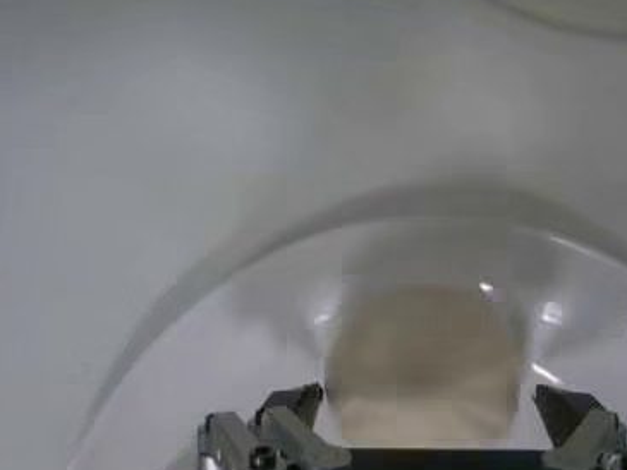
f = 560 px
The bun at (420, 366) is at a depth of 23.6cm.
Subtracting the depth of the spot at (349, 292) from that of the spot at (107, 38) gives 5.3cm.
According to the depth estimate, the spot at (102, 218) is 28.2cm from the camera.
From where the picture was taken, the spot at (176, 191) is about 28.0cm away.
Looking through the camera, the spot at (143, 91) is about 29.0cm away.
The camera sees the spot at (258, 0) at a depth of 29.0cm.
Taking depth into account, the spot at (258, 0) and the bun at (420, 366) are 19.4cm apart.
